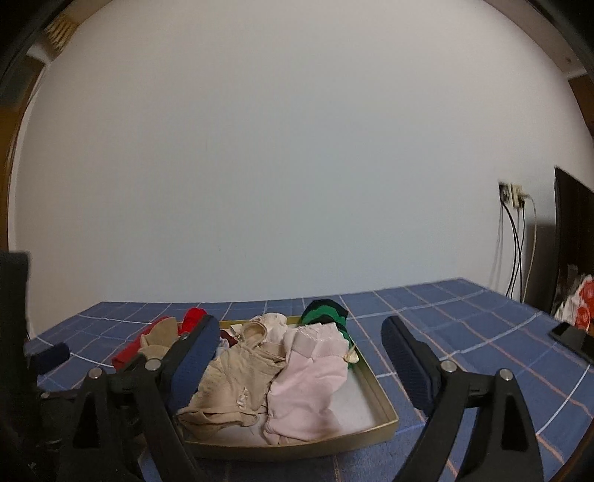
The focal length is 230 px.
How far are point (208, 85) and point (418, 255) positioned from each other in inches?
25.74

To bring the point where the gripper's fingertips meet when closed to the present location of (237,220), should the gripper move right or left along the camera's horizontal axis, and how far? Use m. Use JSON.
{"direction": "left", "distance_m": 0.127}

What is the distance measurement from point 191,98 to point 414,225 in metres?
0.61

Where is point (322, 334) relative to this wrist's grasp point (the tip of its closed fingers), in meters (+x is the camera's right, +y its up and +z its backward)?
(0.025, -0.050, -0.104)

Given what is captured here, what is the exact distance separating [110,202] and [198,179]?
28.0cm

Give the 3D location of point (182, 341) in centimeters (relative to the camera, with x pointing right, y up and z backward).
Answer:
(-4.5, -3.4, -7.6)

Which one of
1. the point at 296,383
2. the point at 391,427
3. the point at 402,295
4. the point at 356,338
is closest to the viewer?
the point at 391,427

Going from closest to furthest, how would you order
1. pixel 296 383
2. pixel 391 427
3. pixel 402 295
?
pixel 391 427
pixel 296 383
pixel 402 295

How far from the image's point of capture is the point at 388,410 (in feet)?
0.51

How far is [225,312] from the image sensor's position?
468 millimetres

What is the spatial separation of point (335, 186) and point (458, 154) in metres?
0.38

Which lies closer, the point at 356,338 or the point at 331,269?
the point at 356,338

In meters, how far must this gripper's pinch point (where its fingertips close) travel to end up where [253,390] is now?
0.11

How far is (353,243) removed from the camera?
0.50m

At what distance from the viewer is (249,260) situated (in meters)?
0.49

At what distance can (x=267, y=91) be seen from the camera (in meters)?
0.40

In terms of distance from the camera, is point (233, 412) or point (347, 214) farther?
point (347, 214)

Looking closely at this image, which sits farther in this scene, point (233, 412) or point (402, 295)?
point (402, 295)

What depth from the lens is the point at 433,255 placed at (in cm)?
52.6

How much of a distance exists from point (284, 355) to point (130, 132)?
61.5cm

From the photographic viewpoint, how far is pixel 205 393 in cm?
16.8

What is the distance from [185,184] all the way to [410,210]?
51.8 cm

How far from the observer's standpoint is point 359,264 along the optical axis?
0.51 metres

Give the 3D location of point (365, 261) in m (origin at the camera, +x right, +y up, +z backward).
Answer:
(0.155, -0.018, -0.514)

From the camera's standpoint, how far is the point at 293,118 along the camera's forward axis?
423 millimetres

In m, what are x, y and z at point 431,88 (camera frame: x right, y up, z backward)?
(0.364, 0.451, -0.425)

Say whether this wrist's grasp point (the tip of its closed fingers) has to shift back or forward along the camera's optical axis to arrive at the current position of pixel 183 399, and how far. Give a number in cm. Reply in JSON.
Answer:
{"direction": "back", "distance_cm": 7.1}
